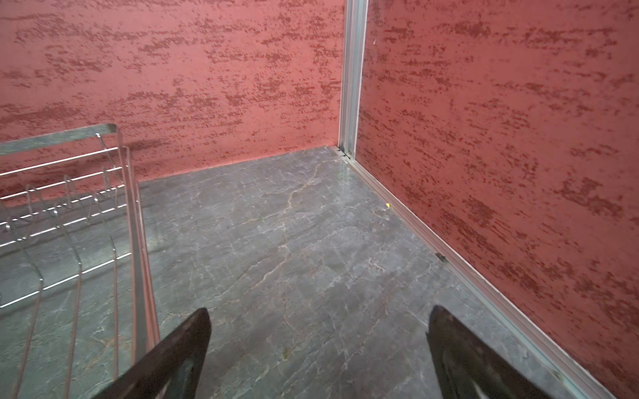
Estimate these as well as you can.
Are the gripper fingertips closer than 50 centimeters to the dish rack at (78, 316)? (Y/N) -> Y
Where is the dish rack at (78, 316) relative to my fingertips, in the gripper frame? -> left: 24.0 centimeters, then down: 12.0 centimeters, then forward: 9.2 centimeters
